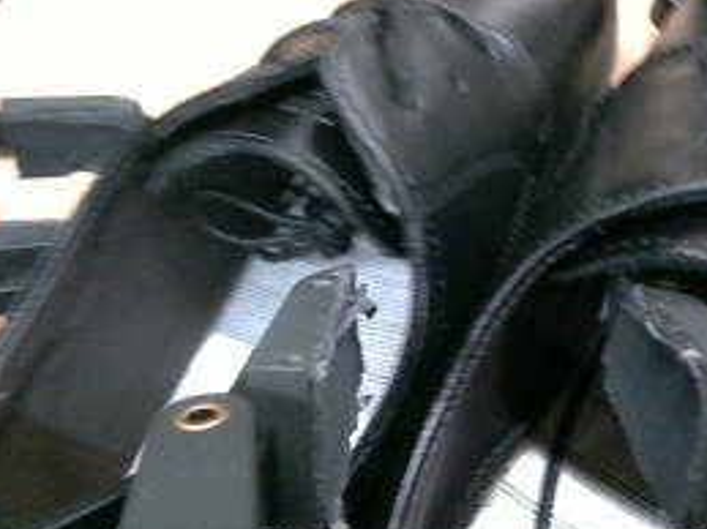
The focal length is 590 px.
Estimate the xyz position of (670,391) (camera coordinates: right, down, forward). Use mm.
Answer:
(41, 17, 72)

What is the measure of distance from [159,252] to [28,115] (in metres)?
0.069

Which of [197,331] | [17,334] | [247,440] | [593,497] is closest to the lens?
[247,440]

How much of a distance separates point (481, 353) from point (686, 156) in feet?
0.163

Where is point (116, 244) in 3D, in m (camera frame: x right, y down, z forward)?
(-0.052, -0.004, 0.140)

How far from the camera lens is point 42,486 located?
13.9 cm

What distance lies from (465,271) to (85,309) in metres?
0.085

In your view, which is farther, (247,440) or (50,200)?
(50,200)

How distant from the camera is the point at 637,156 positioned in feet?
0.338

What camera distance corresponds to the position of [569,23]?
16.7cm

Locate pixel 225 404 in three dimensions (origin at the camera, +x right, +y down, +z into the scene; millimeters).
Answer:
(-15, 16, 71)

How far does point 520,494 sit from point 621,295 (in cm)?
9.2

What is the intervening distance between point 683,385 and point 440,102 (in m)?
0.066

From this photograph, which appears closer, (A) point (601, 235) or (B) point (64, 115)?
(A) point (601, 235)

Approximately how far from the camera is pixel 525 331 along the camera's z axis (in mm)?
113

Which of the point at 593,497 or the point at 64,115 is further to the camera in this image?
the point at 64,115

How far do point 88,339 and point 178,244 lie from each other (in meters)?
0.032

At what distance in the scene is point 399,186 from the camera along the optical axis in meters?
0.093

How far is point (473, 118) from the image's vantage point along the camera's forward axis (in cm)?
11.5

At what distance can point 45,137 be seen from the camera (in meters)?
0.191

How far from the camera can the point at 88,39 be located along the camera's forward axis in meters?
0.295

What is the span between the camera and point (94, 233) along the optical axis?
133 millimetres

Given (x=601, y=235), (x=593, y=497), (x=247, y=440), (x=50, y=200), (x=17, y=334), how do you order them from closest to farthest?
(x=247, y=440) → (x=601, y=235) → (x=17, y=334) → (x=593, y=497) → (x=50, y=200)
